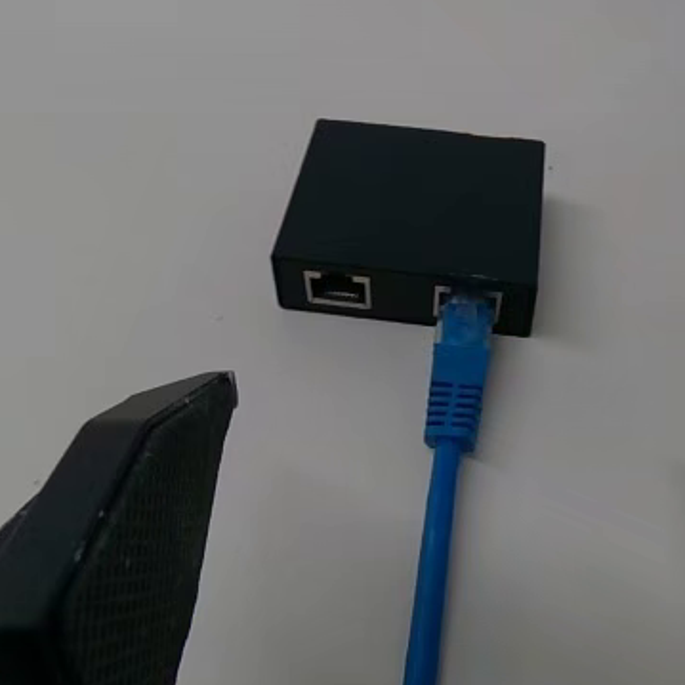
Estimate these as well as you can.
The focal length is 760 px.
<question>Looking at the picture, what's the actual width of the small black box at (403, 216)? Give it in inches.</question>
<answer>2.1</answer>
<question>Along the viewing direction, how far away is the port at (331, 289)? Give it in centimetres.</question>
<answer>15.5</answer>
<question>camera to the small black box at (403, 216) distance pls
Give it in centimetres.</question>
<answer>15.6</answer>
